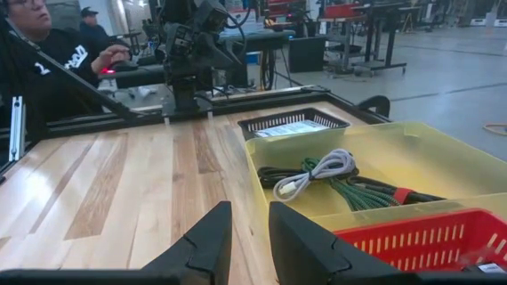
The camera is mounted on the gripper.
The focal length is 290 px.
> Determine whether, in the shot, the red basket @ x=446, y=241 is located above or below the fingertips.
below
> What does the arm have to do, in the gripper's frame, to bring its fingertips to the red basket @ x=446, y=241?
18.6 cm to the right; 9.9 cm down; 11.6 cm forward
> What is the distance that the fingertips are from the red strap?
29.4 cm
